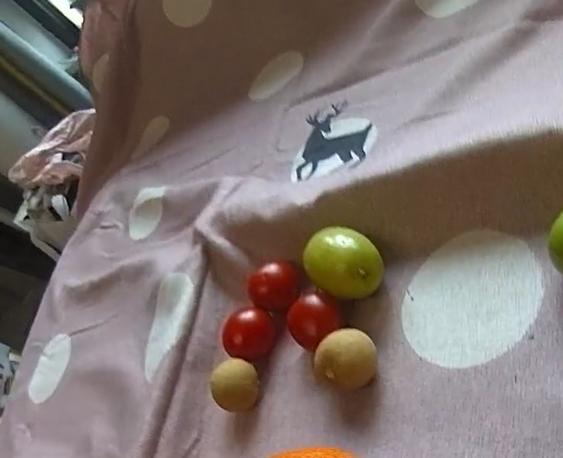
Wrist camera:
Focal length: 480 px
> What's the as-the-crow-flies distance from the spot at pixel (438,172) to the spot at pixel (550,304)? Use cm.
8.3 cm
> What's the as-the-crow-flies distance from the spot at pixel (497,128) to the spot at pixel (427,201)? Use cm.
5.1 cm
> What's the as-the-crow-flies distance from the spot at pixel (71,197) to the spot at pixel (364,270)? Use cm.
59.2 cm
> Is the spot at pixel (338,388) nearer to the point the photo was taken from than the spot at pixel (427,201)?
yes
> From the camera's point of view, which is nearer: the spot at pixel (364,270) or the spot at pixel (550,304)?
the spot at pixel (550,304)
